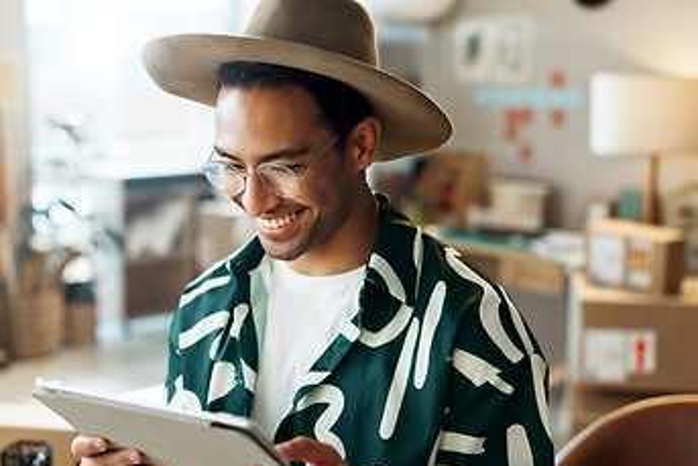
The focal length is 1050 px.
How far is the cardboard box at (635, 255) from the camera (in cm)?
410.2
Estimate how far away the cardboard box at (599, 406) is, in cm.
420.3
